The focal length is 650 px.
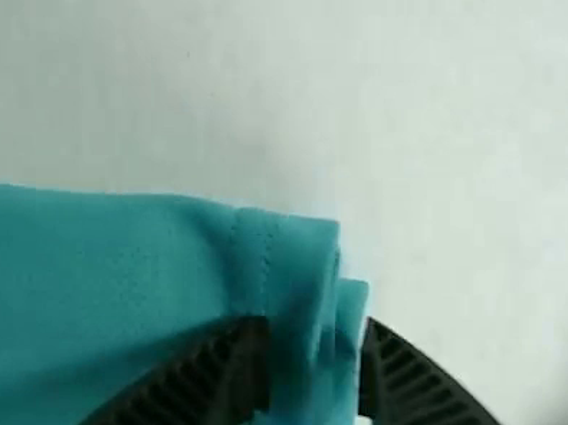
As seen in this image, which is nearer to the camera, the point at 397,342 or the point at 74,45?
the point at 397,342

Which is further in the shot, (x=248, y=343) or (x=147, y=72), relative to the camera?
(x=147, y=72)

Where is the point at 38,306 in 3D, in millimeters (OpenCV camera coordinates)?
(-53, 20, 141)

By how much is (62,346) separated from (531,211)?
0.117m

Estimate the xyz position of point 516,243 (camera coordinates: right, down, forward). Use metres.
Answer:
(0.059, 0.008, 0.163)

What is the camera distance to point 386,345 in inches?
4.76

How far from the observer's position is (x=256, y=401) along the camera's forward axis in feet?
0.417

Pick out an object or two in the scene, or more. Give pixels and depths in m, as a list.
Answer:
- teal shirt (43, 335): 0.141 m

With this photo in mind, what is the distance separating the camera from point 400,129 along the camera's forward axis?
0.527 feet

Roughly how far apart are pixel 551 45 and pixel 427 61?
0.033m

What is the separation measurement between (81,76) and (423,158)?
0.083m

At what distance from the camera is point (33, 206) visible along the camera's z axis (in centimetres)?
14.2

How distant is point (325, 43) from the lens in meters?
0.159

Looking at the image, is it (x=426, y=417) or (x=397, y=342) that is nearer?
(x=426, y=417)

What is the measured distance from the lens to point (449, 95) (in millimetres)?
163

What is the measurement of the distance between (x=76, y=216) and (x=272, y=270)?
4.4 centimetres

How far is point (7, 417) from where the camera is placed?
142 millimetres

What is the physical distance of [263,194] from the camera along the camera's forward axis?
15.6cm
